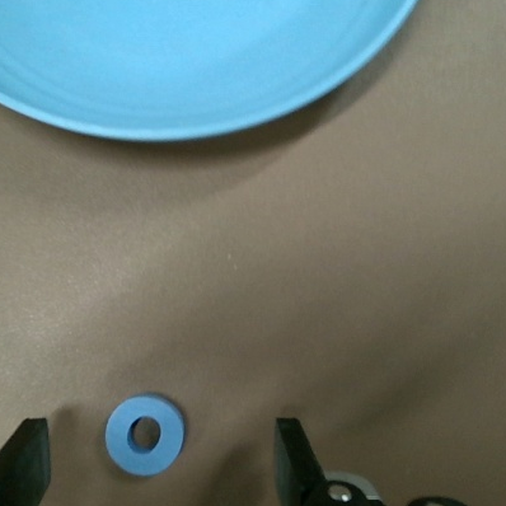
To line the gripper up with the blue plate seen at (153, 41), it needs to move 0.4 cm left.
The up/down move of the end effector in its own frame that lines it up with the blue plate is 13.8 cm up.
The blue plate lies ahead of the gripper tips, along the gripper axis, by 3.0 cm.
